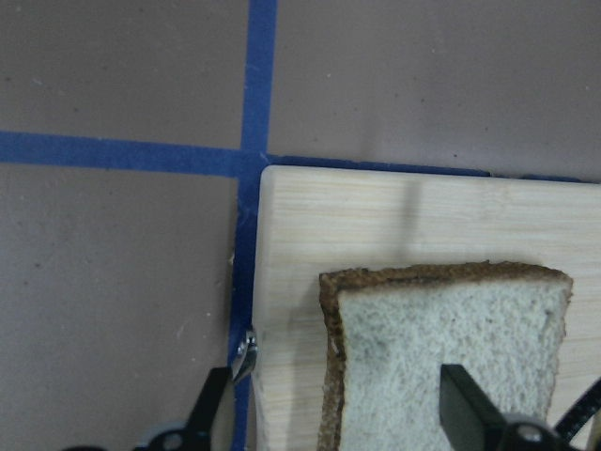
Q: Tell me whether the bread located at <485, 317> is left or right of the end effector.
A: right
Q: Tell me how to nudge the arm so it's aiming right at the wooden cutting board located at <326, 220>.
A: 0.003m left, 0.060m up
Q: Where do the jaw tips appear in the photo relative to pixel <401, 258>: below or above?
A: below
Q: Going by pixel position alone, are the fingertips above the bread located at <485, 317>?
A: no
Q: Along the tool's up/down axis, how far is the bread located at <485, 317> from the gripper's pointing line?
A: 0.021m up
